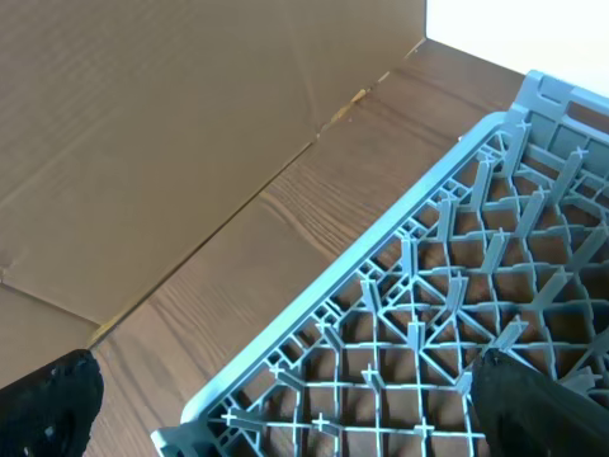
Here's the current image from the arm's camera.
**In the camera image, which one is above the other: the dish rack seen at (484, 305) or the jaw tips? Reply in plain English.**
In the camera image, the dish rack seen at (484, 305) is above the jaw tips.

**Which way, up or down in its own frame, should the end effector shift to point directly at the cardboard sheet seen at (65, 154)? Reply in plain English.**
For pointing at the cardboard sheet seen at (65, 154), the required vertical shift in the end effector's frame is down.

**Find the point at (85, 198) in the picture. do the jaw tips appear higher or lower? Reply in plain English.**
The jaw tips are lower in the picture.

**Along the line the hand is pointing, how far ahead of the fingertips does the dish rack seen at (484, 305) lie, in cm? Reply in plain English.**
The along-axis distance from the fingertips to the dish rack seen at (484, 305) works out to 25.1 cm.

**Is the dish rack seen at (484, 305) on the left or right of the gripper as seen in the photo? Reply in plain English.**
Compared with the jaws, the dish rack seen at (484, 305) is off to the right.

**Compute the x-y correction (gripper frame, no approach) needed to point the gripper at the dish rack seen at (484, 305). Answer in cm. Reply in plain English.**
To line the gripper up with the dish rack seen at (484, 305) in its own frame, it should move 19.3 cm right and 16.6 cm down.

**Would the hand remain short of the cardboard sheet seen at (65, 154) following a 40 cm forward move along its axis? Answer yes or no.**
no

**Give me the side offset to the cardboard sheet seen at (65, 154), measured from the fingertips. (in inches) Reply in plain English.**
With respect to the gripper tips, the lateral displacement of the cardboard sheet seen at (65, 154) is 7.3 in left.

